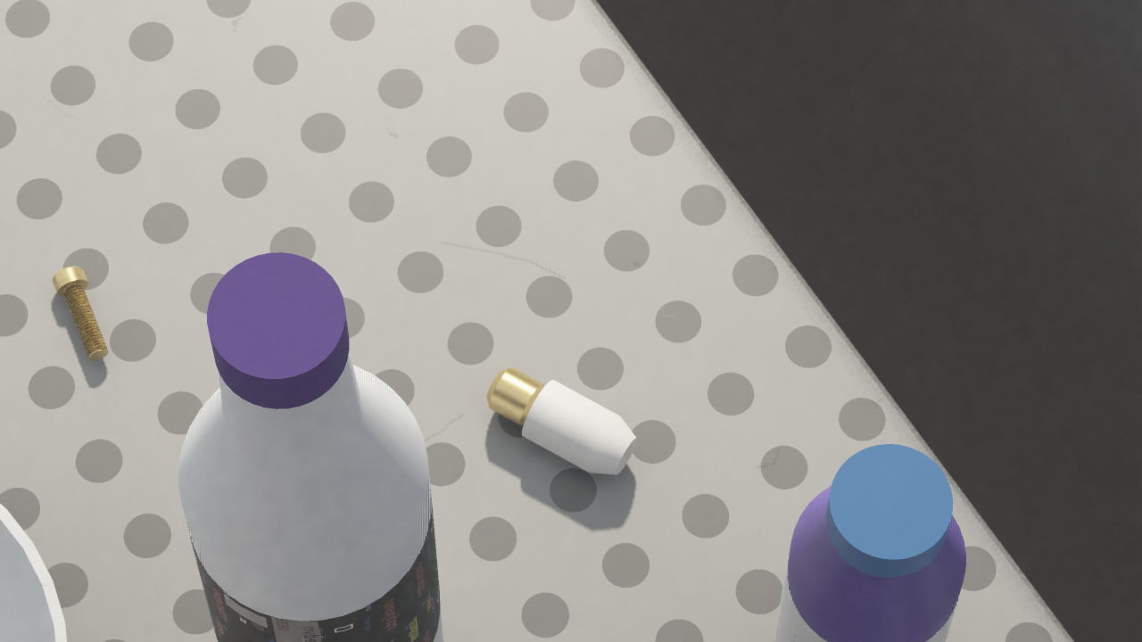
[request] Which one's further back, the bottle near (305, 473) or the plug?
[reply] plug
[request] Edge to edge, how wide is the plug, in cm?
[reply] 1.8
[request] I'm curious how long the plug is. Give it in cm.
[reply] 4.4
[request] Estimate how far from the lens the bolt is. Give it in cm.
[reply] 103.7
